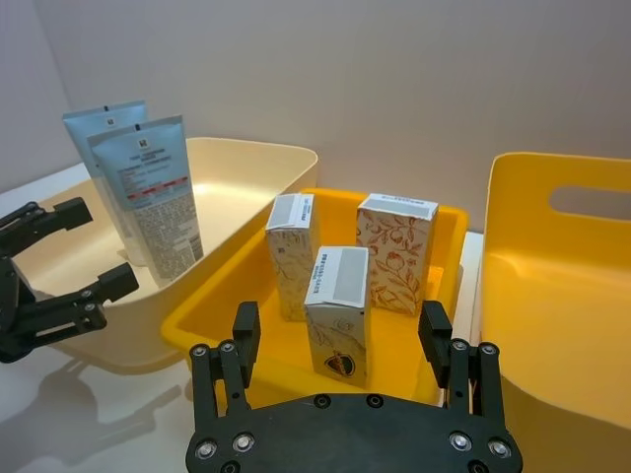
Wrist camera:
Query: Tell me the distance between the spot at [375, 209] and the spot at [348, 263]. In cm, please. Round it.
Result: 8 cm
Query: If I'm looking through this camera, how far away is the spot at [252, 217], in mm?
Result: 365 mm
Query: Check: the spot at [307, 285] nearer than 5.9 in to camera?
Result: no
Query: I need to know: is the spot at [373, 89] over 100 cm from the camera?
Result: no
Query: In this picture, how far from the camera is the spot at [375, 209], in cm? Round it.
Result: 32 cm
